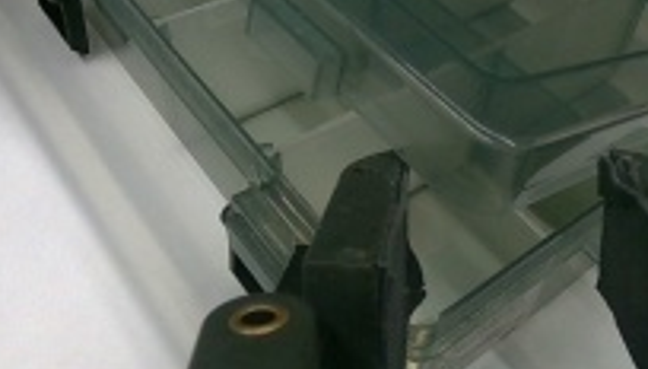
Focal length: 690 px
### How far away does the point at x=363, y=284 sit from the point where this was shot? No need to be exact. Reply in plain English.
From where the picture was taken, the point at x=363, y=284 is about 7 cm away.

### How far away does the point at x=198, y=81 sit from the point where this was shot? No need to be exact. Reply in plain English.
From where the picture was taken, the point at x=198, y=81 is about 15 cm away.

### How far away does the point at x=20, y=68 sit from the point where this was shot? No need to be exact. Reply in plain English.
From where the picture was taken, the point at x=20, y=68 is about 22 cm away.

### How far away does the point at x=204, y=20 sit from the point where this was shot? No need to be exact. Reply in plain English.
From where the picture was taken, the point at x=204, y=20 is about 17 cm away.

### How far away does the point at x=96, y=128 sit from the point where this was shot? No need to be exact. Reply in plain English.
From where the picture was taken, the point at x=96, y=128 is about 20 cm away.

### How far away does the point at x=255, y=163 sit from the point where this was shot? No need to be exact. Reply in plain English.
From where the picture was taken, the point at x=255, y=163 is about 13 cm away.

